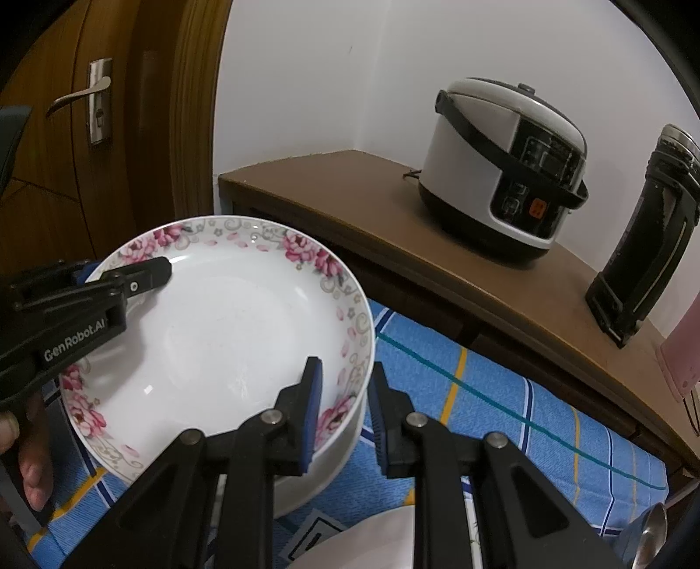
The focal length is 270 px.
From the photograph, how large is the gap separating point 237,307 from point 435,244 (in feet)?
0.698

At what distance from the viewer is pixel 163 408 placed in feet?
0.365

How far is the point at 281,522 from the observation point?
107 millimetres

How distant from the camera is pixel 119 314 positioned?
8.7cm

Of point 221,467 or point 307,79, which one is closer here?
point 221,467

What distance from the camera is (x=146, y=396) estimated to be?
0.111 m

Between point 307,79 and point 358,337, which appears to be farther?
point 307,79

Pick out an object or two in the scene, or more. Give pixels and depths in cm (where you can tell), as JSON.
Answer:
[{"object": "plain white dish", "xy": [315, 473]}, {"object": "blue checked cloth", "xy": [503, 420], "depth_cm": 17.4}]

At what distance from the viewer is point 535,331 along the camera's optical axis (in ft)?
0.692

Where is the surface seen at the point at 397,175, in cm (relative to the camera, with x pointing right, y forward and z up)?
(10.3, 45.8, 23.0)

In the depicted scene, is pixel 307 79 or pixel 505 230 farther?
pixel 307 79

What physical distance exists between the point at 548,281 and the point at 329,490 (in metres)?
0.352

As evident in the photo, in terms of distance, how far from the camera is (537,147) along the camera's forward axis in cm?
18.1

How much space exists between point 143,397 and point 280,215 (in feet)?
0.828

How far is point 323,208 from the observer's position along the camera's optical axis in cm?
28.6

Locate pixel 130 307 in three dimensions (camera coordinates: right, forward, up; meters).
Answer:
(-0.136, 0.132, -0.006)

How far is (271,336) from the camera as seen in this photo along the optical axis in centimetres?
15.2

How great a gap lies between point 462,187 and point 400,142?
376 mm
